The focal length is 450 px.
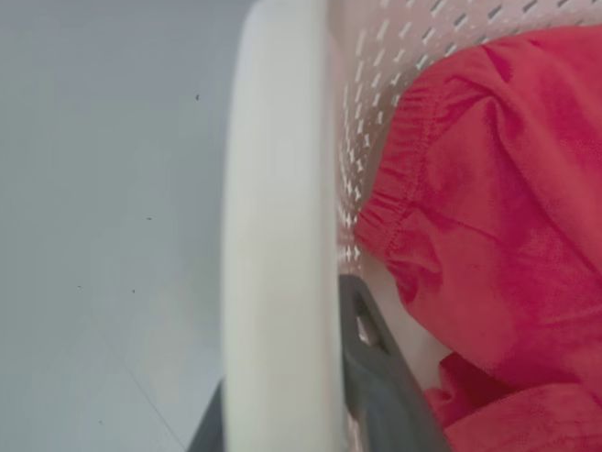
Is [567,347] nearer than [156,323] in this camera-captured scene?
Yes

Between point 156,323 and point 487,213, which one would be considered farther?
point 156,323

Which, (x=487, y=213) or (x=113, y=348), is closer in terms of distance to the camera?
(x=487, y=213)

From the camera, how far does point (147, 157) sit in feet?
0.613

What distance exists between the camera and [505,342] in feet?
0.423

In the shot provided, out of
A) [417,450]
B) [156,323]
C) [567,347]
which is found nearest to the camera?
[417,450]

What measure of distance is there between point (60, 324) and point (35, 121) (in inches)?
3.41

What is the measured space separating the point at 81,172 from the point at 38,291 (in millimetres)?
53

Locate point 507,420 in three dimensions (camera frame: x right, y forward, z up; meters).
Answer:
(0.057, 0.121, -0.054)

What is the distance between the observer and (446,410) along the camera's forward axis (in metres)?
0.134

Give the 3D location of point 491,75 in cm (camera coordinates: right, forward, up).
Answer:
(5.4, 12.4, 4.3)

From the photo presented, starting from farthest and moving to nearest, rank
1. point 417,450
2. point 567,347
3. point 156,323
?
point 156,323
point 567,347
point 417,450

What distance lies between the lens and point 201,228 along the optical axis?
18.4 cm

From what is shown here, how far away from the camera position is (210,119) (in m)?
0.183

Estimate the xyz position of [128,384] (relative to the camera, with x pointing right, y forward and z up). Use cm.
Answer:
(-7.1, 18.7, -6.5)

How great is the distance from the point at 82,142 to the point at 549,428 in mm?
197

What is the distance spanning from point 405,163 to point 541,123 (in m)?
0.040

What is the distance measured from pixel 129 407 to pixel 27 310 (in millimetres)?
60

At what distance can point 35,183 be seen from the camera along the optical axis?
0.631 feet

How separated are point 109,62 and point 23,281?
0.099m

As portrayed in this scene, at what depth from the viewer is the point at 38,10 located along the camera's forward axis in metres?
0.191

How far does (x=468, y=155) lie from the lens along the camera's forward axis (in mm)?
129

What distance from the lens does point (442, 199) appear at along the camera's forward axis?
0.436ft
